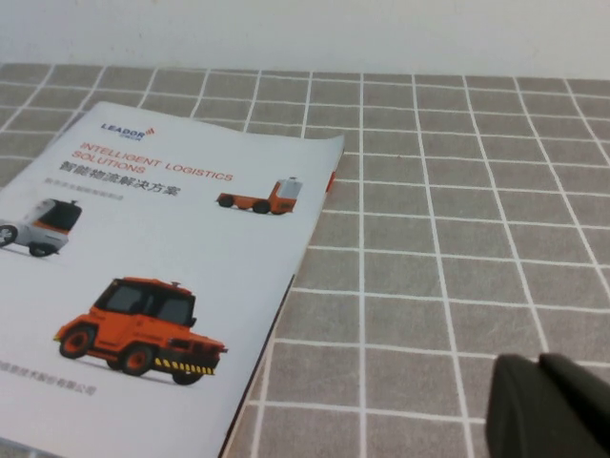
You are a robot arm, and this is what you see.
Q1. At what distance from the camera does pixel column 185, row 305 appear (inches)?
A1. 13.0 inches

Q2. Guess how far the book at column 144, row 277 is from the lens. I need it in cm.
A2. 34.9 centimeters

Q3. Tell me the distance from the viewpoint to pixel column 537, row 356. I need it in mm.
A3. 311 millimeters

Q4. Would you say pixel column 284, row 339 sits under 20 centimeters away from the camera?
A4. No

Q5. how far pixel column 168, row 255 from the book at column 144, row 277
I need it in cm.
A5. 2.3 centimeters

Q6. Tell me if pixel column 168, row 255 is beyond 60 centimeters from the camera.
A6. No

